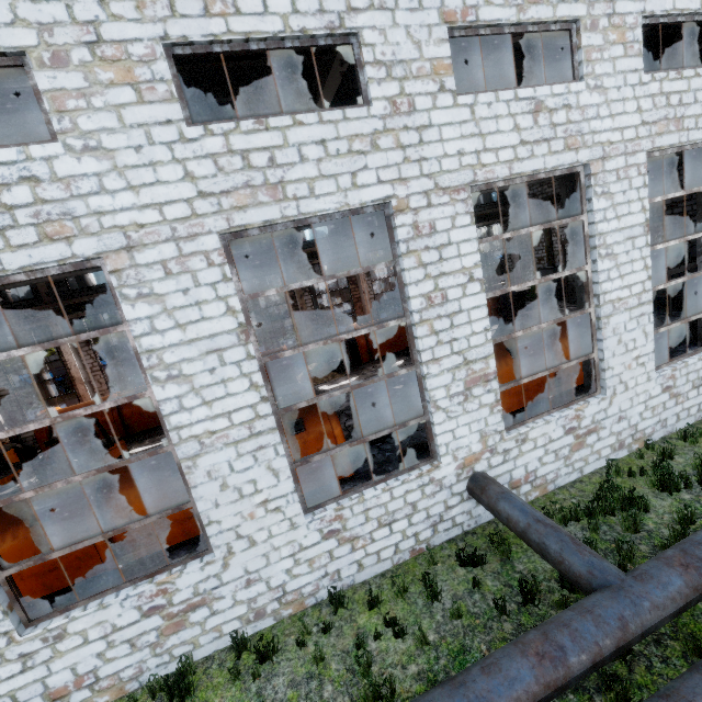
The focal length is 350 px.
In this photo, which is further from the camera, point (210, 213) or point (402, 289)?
point (402, 289)

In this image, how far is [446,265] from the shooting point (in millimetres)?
6535

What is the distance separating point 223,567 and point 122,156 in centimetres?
664

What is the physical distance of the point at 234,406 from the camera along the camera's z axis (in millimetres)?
5762

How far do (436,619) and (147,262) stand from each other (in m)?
7.36

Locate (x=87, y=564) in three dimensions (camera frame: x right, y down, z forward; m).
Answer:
(-6.09, 4.93, 8.11)

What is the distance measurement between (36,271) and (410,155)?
594cm

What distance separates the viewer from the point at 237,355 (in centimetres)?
566

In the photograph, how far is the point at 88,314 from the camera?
19641mm

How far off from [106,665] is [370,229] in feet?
78.7

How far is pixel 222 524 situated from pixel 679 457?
33.5 feet

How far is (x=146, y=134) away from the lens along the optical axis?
487 centimetres

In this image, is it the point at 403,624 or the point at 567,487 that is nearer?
the point at 403,624

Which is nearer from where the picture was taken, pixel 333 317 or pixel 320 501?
pixel 320 501

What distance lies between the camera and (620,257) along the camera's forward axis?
7.77 metres

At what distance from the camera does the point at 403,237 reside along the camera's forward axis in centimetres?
620

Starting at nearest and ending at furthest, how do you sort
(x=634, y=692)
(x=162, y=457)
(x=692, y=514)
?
(x=634, y=692) < (x=692, y=514) < (x=162, y=457)

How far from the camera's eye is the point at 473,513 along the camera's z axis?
760 centimetres

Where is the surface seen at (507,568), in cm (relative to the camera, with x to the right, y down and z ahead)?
(292, 407, 655)

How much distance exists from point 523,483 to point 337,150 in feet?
25.5

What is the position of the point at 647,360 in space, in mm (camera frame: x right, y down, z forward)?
(7192, 226, 8508)

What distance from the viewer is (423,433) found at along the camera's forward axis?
11344 millimetres

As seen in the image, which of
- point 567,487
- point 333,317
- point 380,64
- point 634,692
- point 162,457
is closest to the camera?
point 634,692
